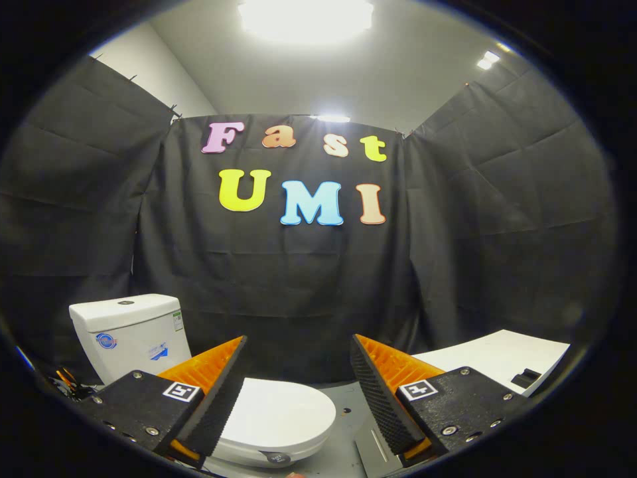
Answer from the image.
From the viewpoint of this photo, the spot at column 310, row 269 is 1.255 m away.
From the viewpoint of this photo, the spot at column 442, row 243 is 1.012 m away.
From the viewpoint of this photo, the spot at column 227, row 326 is 1.109 m away.
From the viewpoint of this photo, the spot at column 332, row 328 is 1.220 m away.
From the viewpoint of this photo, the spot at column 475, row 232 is 0.800 m away.
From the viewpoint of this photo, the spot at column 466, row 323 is 0.732 m away.
